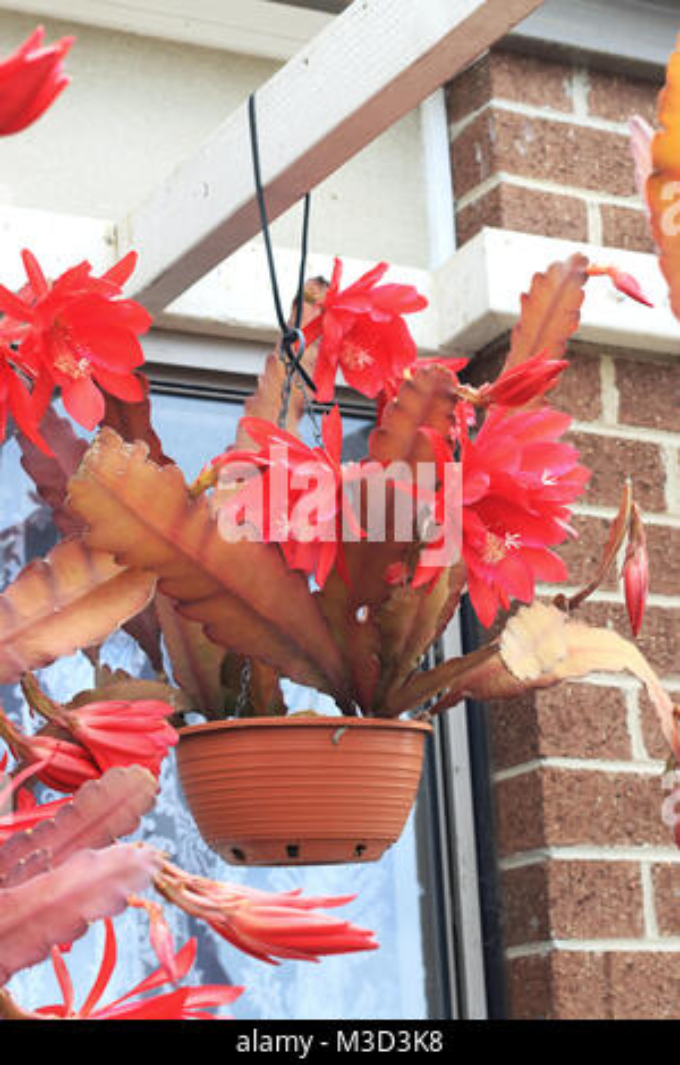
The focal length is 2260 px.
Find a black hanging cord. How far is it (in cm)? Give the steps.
Pixel: (286, 329)
Edge pixels: (252, 94), (284, 424)
Size in pixels = √((284 − 252)² + (424 − 94)²) = 332 px
Actual size ≈ 36.0 cm
Depth = focal length × actual size / size in pixels = 2260 × 36.0 / 332 = 245.1 cm
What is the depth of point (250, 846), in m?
2.296
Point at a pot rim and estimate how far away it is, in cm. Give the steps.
Pixel: (304, 723)
Edge pixels: (177, 730), (429, 723)
Size in pixels = √((429 − 177)² + (730 − 723)²) = 252 px
Actual size ≈ 24.9 cm
Depth = focal length × actual size / size in pixels = 2260 × 24.9 / 252 = 223.3 cm
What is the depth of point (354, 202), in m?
3.636
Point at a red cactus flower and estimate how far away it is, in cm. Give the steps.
Pixel: (264, 918)
Edge pixels: (155, 884), (375, 948)
Size in pixels = √((375 − 155)² + (948 − 884)²) = 229 px
Actual size ≈ 17.2 cm
Depth = focal length × actual size / size in pixels = 2260 × 17.2 / 229 = 169.7 cm
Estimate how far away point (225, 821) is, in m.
2.286
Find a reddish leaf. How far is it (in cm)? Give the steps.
Pixel: (205, 563)
Edge pixels: (85, 461), (345, 685)
Size in pixels = √((345 − 85)² + (685 − 461)²) = 343 px
Actual size ≈ 32.3 cm
Depth = focal length × actual size / size in pixels = 2260 × 32.3 / 343 = 212.8 cm
